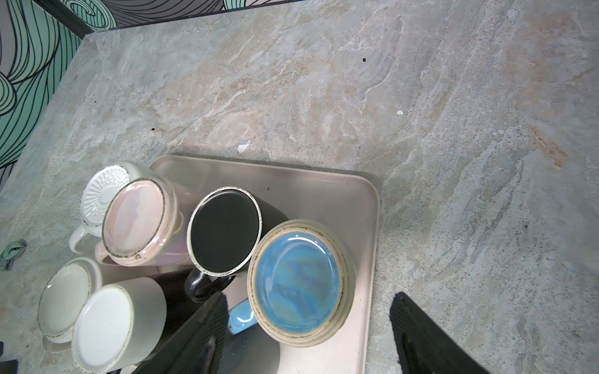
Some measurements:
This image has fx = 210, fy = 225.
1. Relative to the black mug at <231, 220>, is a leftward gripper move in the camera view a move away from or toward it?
Toward.
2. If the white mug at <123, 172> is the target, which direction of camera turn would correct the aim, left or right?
Left.
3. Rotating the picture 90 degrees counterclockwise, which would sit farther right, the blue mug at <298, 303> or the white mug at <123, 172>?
The blue mug.
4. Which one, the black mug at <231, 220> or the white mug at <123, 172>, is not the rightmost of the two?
The white mug.
